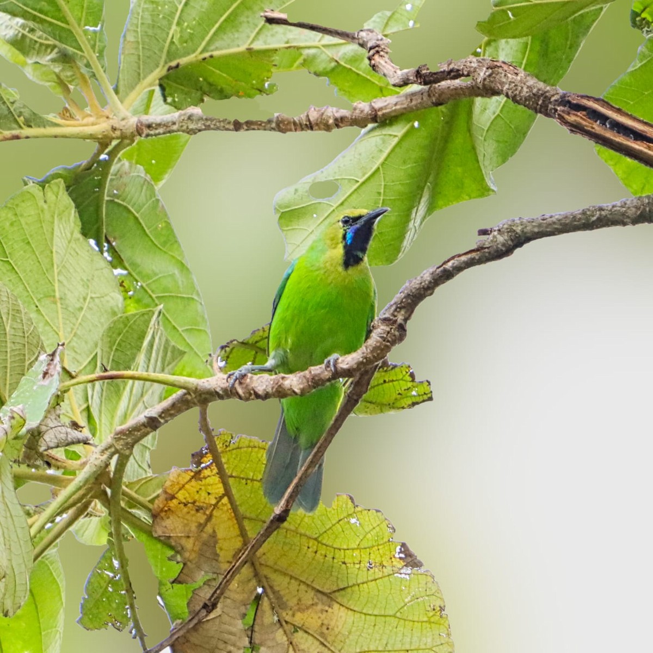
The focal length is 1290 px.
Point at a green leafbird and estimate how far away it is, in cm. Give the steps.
Position in the image: (315, 338)
Opposite edges: (273, 503), (349, 210)
Apparent size = sqrt((349 - 273)^2 + (503 - 210)^2) = 303 px
Actual size ≈ 17.4 cm
Depth = focal length * actual size / apparent size = 1290 * 17.4 / 303 = 74.1 cm
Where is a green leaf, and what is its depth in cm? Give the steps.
Position in the image: (147, 257)
Opposite edges: (98, 167), (208, 375)
Apparent size = sqrt((208 - 98)^2 + (375 - 167)^2) = 235 px
Actual size ≈ 12.7 cm
Depth = focal length * actual size / apparent size = 1290 * 12.7 / 235 = 69.7 cm
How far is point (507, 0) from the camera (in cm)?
55.3
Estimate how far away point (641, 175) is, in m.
0.618
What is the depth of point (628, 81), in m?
0.607
